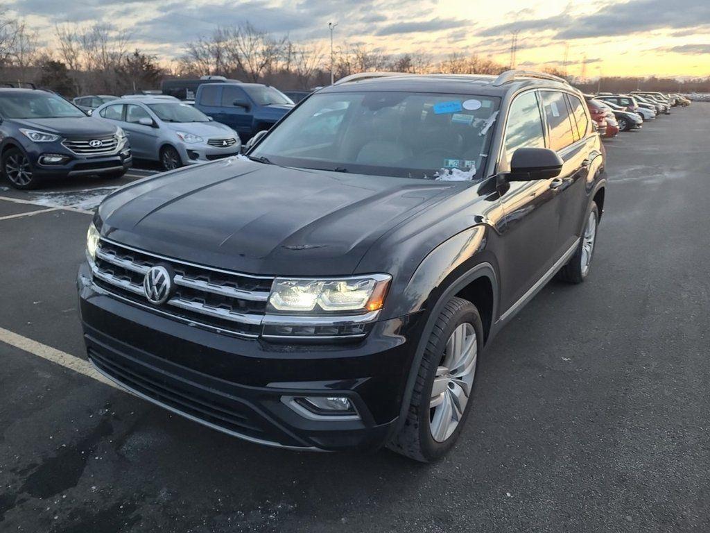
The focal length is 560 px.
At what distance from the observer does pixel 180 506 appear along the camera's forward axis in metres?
2.48

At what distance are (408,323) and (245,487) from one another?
1.13 m

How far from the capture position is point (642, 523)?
2.42 metres

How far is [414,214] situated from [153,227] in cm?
120

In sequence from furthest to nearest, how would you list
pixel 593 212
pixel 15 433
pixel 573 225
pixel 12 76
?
pixel 12 76
pixel 593 212
pixel 573 225
pixel 15 433

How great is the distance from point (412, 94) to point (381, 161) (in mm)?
642

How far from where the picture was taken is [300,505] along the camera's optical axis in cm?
251

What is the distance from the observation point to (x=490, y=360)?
12.8 ft

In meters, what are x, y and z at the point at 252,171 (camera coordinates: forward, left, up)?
(3.46, 0.64, 0.59)

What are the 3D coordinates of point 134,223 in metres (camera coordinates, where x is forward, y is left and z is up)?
(2.64, 1.04, 0.20)

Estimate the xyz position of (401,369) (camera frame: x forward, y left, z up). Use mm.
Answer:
(2287, -191, -420)

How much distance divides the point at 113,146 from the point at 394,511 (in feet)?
30.3

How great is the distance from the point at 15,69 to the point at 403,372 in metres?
51.6

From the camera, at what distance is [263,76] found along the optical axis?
57.2 meters

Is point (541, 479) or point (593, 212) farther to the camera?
point (593, 212)

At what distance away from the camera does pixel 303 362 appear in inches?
85.4

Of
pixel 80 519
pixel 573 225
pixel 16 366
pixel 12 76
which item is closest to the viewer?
pixel 80 519

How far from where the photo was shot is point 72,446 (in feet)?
9.37

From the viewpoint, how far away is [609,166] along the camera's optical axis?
1507cm

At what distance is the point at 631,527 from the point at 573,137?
3.40 meters

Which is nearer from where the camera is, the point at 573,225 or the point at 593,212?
the point at 573,225

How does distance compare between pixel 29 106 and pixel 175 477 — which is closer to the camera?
pixel 175 477

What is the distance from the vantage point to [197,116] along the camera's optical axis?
39.6ft
